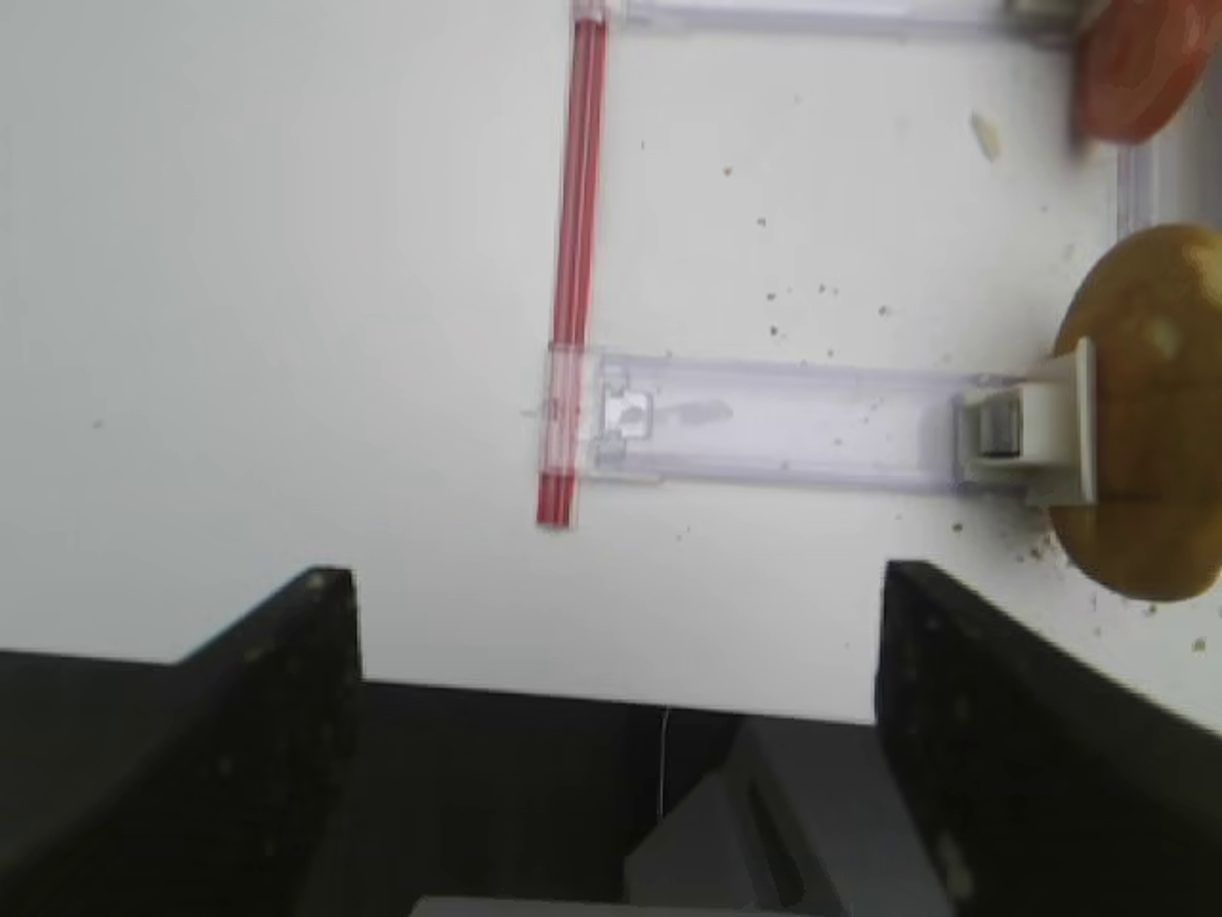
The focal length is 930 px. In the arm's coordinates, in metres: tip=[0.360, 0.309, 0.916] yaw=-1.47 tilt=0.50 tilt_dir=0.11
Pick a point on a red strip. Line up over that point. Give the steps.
Red strip: pixel (575, 272)
Spot straight below the gripper: (615, 577)
Gap right in the picture: about -0.012 m
Gap up in the picture: about 0.093 m
Picture right, in the arm's axes = (cos(yaw), sin(yaw)) = (cos(-1.47), sin(-1.47)) = (0.101, -0.995)
Picture up, in the arm's axes = (-sin(yaw), cos(yaw)) = (0.995, 0.101)
Move = gap right * picture right + gap up * picture up = -0.012 * (0.101, -0.995) + 0.093 * (0.995, 0.101) = (0.091, 0.021) m
Target = tip + move = (0.360, 0.309) + (0.091, 0.021) = (0.451, 0.330) m
Distance to move = sqrt(0.091^2 + 0.021^2) = 0.093 m
Lined up before moving (within 0.02 m)? 0.093 >= 0.02, so no
